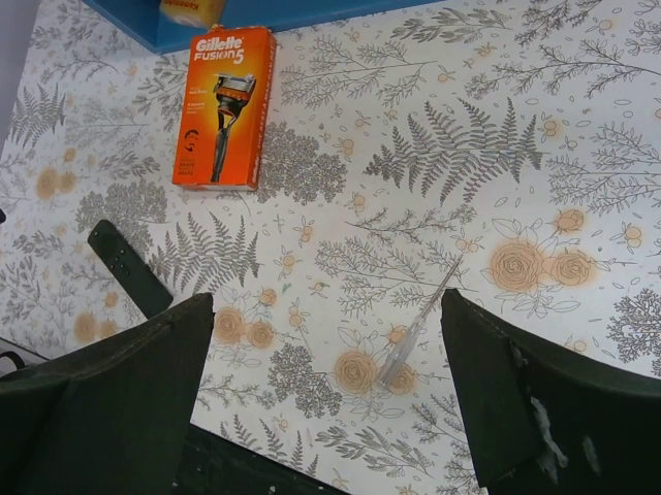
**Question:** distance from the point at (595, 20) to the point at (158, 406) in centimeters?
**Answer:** 42.7 cm

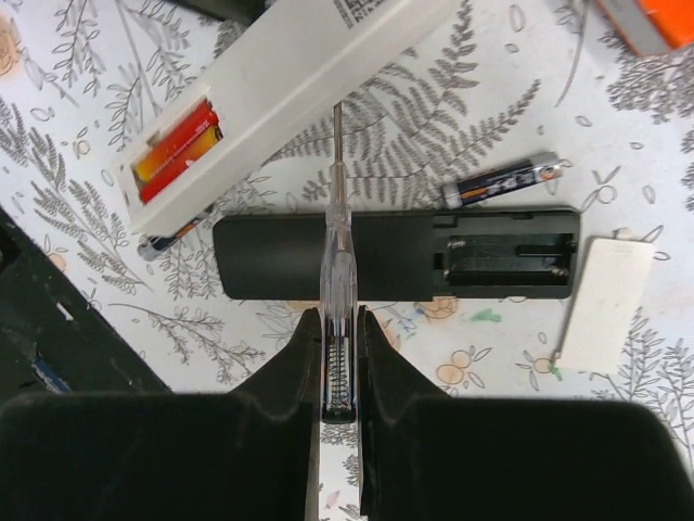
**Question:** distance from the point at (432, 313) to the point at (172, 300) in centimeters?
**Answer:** 12.9 cm

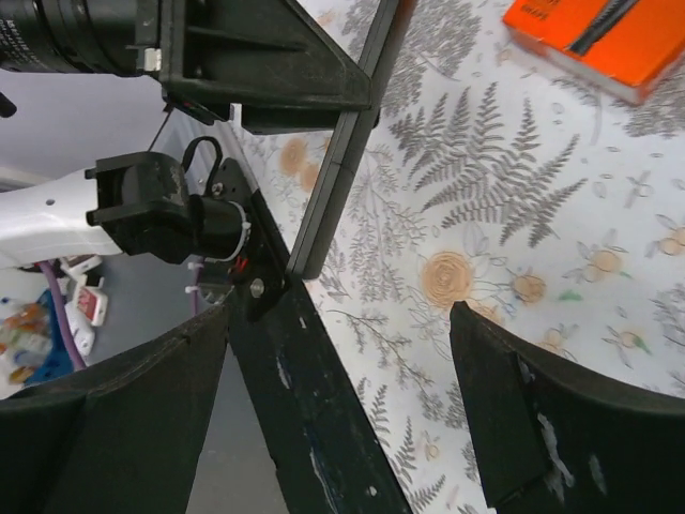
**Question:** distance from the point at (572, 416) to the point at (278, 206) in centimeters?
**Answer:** 38.2 cm

